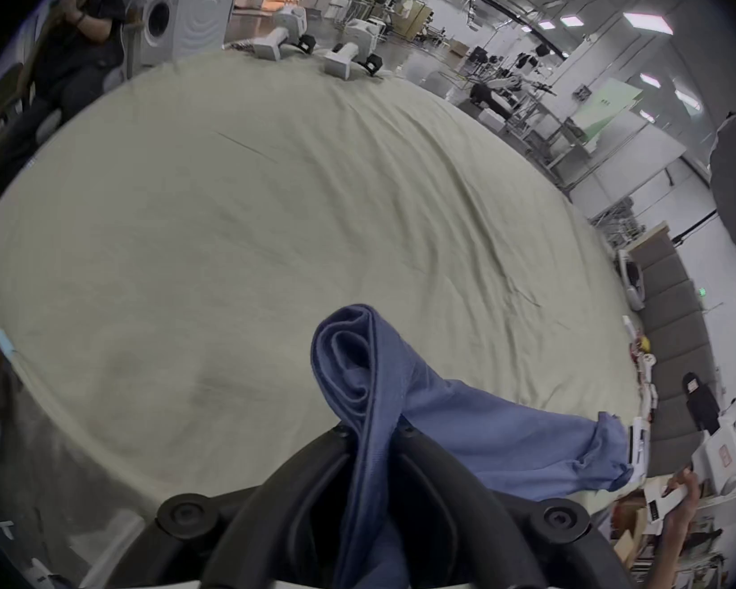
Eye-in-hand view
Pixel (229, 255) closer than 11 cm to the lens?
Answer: No
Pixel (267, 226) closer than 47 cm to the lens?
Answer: Yes
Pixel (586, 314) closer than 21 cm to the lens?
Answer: No
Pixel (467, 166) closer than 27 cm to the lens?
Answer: No
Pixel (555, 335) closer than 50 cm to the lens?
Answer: Yes
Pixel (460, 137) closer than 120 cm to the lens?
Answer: Yes
